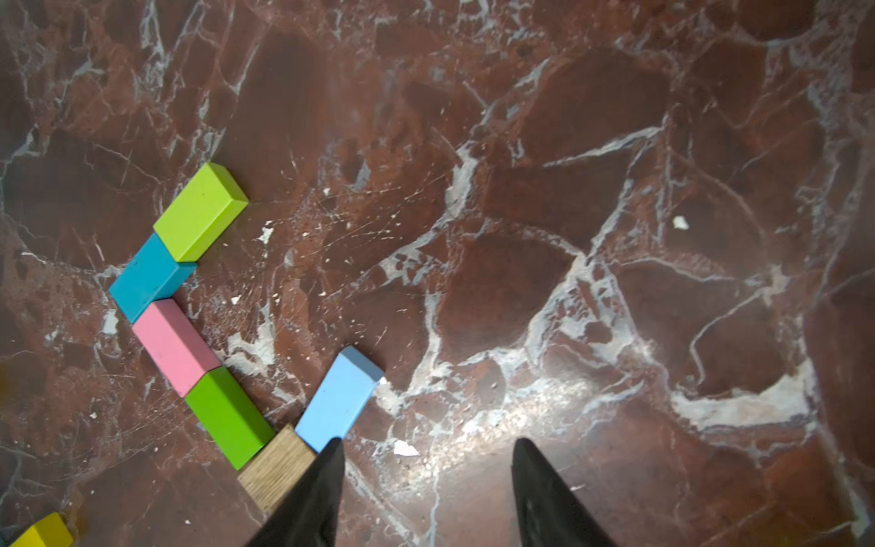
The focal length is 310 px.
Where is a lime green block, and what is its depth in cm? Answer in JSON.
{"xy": [211, 200], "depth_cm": 19.8}
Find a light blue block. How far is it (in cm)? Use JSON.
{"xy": [353, 374], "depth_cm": 18.7}
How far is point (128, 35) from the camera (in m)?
0.218
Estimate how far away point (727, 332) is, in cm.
15.8
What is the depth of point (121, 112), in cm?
22.5
